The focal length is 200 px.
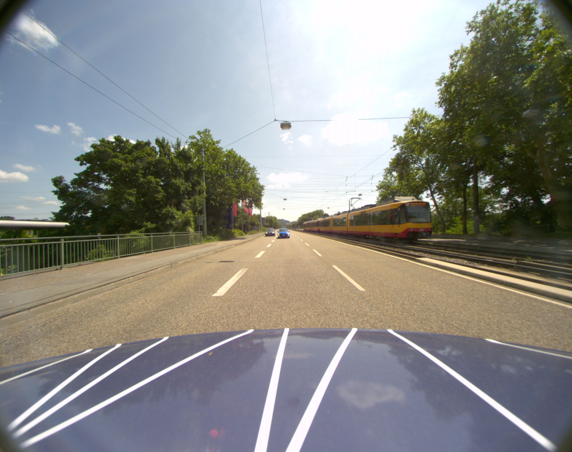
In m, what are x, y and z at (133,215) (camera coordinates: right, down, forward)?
(-13.25, -1.07, 17.34)

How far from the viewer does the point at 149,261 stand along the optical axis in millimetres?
9951

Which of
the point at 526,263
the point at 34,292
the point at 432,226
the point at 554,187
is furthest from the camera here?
the point at 554,187

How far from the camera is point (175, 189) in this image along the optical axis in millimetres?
19333

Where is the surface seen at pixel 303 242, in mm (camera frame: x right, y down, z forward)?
(1854, 1498, 22096)

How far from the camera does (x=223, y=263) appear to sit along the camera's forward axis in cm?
965

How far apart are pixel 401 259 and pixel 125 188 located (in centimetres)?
2122

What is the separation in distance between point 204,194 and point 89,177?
10.6m

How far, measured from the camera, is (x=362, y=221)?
23.3 meters

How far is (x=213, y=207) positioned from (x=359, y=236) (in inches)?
733

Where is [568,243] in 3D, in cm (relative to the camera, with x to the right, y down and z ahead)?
(1899, 105, 1357)

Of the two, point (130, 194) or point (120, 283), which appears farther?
point (130, 194)

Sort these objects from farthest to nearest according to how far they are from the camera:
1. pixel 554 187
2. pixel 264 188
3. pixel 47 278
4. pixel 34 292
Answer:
pixel 264 188, pixel 554 187, pixel 47 278, pixel 34 292

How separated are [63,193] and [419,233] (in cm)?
2869

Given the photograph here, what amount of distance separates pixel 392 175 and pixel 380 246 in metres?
28.8

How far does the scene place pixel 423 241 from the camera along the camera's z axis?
14.3m

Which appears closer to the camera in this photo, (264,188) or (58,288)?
(58,288)

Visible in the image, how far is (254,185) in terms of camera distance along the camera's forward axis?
30242mm

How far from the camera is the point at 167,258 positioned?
34.8 feet

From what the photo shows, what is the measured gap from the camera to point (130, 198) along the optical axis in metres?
16.8

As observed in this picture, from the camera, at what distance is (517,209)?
22711mm

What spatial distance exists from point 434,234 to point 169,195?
2323 centimetres
